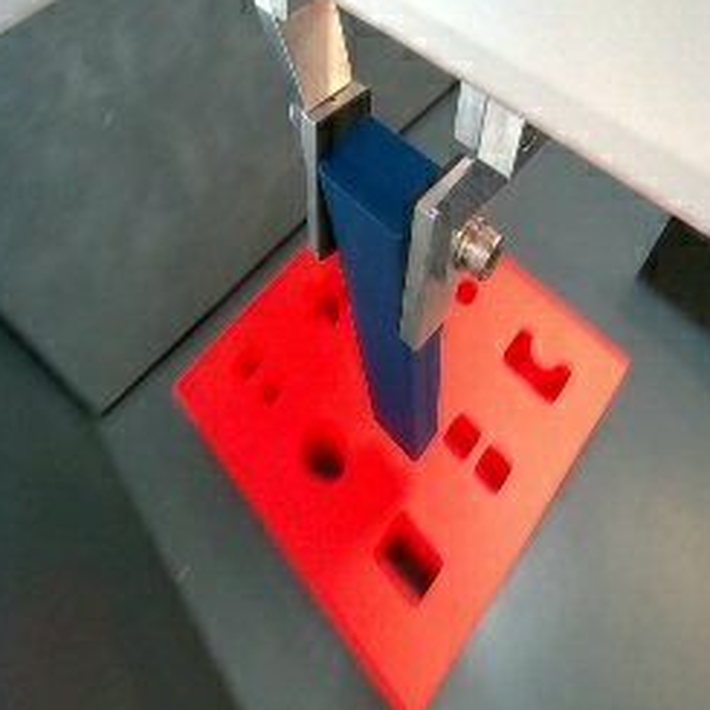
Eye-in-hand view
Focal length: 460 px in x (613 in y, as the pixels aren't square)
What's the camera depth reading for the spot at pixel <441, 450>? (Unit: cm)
30
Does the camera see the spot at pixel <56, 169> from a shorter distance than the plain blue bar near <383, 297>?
no
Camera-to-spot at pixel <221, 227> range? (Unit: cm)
40
